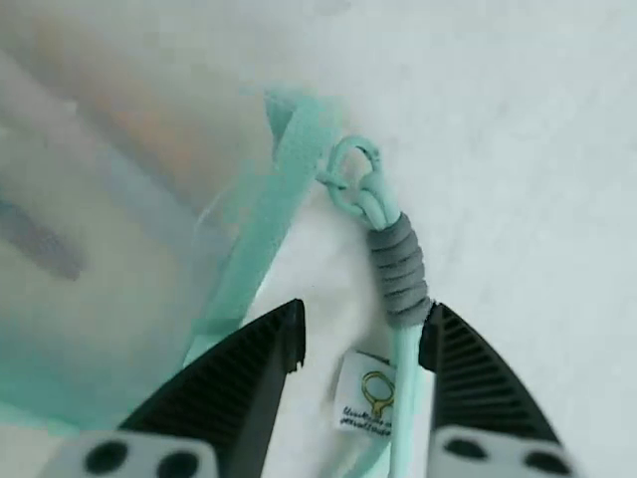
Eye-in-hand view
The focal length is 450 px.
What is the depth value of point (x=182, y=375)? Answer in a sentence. The depth is 0.097 m.
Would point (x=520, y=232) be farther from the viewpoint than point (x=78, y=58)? Yes.
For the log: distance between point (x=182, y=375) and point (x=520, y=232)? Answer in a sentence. My estimate is 0.120 m.
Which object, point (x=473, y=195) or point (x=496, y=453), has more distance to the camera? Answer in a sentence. It's point (x=473, y=195).
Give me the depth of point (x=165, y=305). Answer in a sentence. It's roughly 0.154 m from the lens.
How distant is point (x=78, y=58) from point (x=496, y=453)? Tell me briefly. roughly 0.150 m
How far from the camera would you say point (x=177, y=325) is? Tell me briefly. Around 0.156 m.
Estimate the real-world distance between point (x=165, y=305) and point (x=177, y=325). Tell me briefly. Best guess: 0.008 m.
